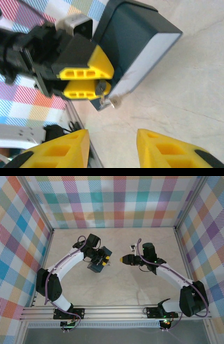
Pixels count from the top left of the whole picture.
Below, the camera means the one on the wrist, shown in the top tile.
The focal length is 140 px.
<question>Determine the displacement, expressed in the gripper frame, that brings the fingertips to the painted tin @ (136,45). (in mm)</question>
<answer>28 right, 43 up and 93 forward</answer>
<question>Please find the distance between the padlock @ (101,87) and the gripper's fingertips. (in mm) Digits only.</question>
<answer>86</answer>
